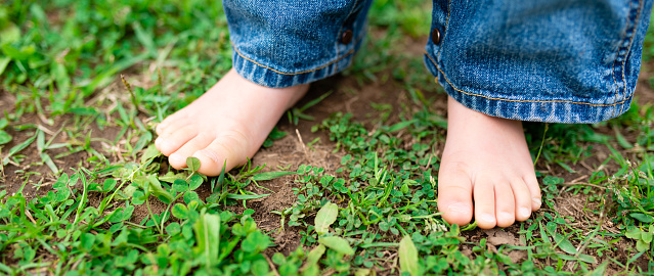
How far from the camera would you say the rolled denim cuff near [286, 75] is? I need it in inches. Use a full sentence.
Answer:
Looking through the camera, the rolled denim cuff near [286, 75] is about 13.2 inches away.
How far from the camera would you say the spot at pixel [209, 50] is? I need it in inches. Use a full sentence.
Answer:
Looking through the camera, the spot at pixel [209, 50] is about 17.1 inches away.
How far from the camera would you say the spot at pixel [479, 237] is? I need it in inches. Use a full sentence.
Answer:
Looking through the camera, the spot at pixel [479, 237] is about 11.8 inches away.
How far from the camera would you say the spot at pixel [316, 1] is? I need it in inches. Use a full sentence.
Answer:
Looking through the camera, the spot at pixel [316, 1] is about 11.8 inches away.
How far from the camera would you say the spot at pixel [549, 190] is? I need it in inches. Use a full sentence.
Answer:
Looking through the camera, the spot at pixel [549, 190] is about 12.9 inches away.
Report the point-to-point distance between the spot at pixel [479, 237] and the rolled denim cuff near [286, 75]. I need it in inches. Use a full sentence.
Answer:
In the real scene, the spot at pixel [479, 237] and the rolled denim cuff near [286, 75] are separated by 6.2 inches, point to point.
Tell me the distance between the spot at pixel [316, 1] and the spot at pixel [549, 190]. I need it in inches. Use a full sentence.
Answer:
The Euclidean distance from the spot at pixel [316, 1] to the spot at pixel [549, 190] measures 7.4 inches.
